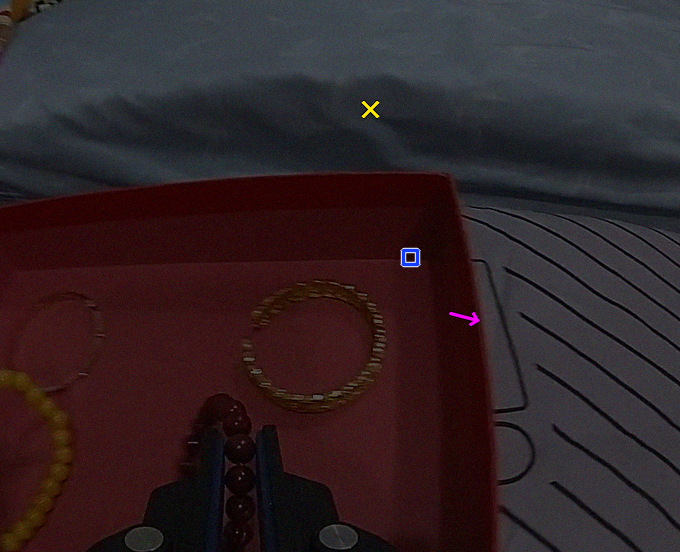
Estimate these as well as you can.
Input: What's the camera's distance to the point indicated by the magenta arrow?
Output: ~138 millimeters
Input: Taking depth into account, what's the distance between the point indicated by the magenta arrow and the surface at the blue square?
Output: ~84 millimeters
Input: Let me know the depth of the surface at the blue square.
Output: ~219 millimeters
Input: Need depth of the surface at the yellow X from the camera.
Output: ~298 millimeters
